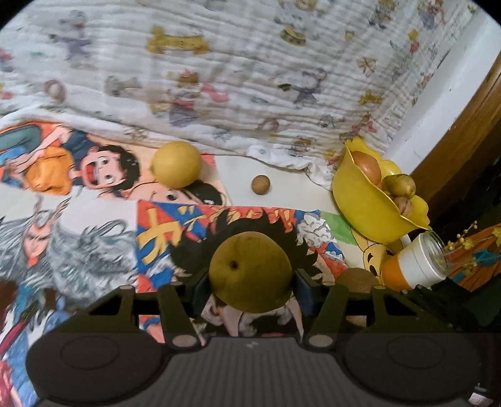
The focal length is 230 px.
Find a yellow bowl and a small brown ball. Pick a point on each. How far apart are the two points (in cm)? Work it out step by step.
Yellow bowl: at (363, 203), depth ≈ 32.7 cm
Small brown ball: at (260, 185), depth ≈ 32.2 cm
Difference across the image ≈ 16.1 cm
Depth difference = 32.7 - 32.2 = 0.5 cm
Distance = sqrt(difference across the image^2 + depth difference^2) = sqrt(16.1^2 + 0.5^2) = 16.1 cm
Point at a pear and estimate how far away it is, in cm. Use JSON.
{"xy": [250, 272], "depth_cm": 12.1}
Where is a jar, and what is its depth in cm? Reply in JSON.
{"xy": [416, 263], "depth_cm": 27.1}
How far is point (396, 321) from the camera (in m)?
0.063
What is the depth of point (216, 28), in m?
0.189
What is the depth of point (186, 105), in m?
0.257
